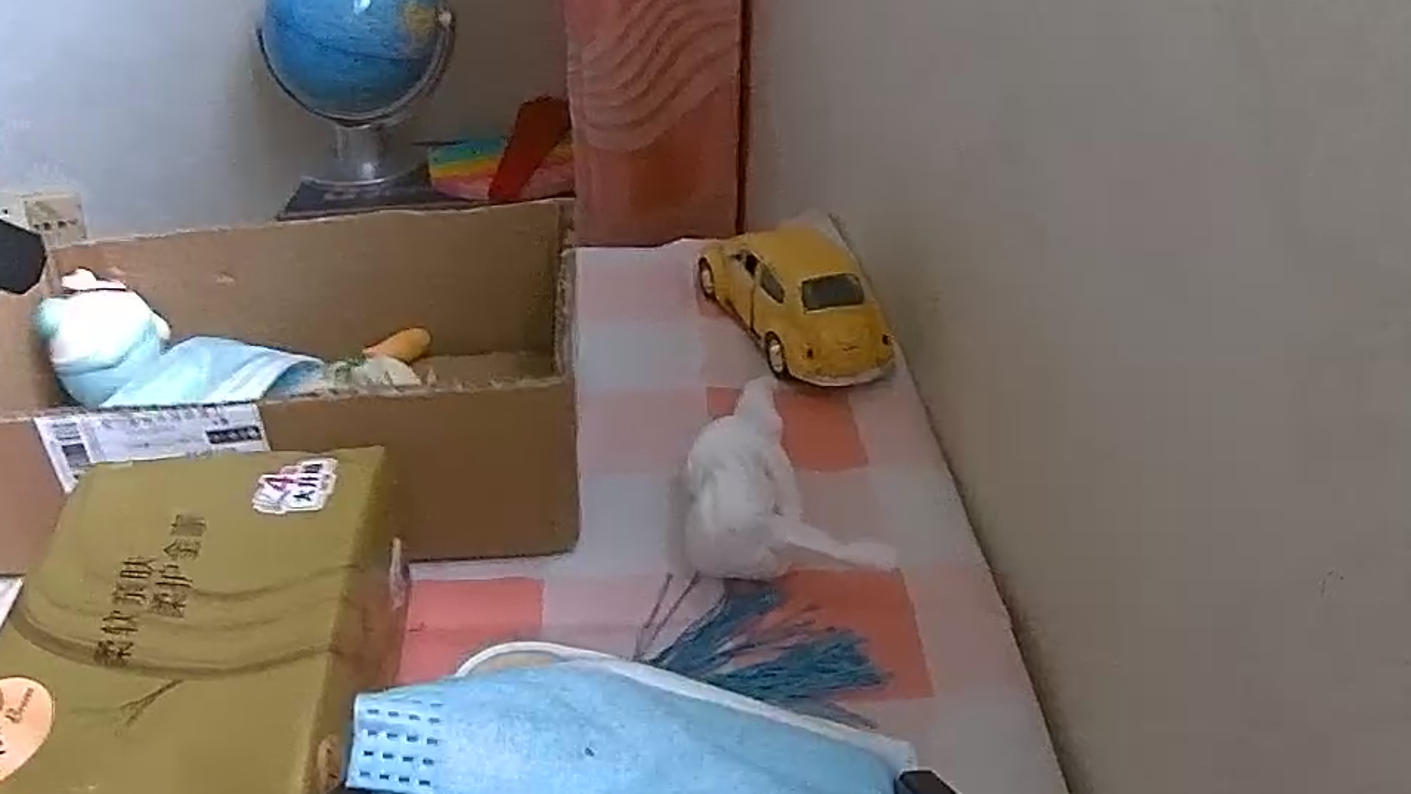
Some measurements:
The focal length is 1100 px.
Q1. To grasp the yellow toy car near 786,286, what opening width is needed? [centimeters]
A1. 5.1 centimeters

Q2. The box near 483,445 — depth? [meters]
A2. 0.315 meters

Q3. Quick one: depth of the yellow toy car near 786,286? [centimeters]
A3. 42.3 centimeters

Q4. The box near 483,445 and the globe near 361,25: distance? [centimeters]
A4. 87.0 centimeters

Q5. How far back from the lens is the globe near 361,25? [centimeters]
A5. 99.7 centimeters

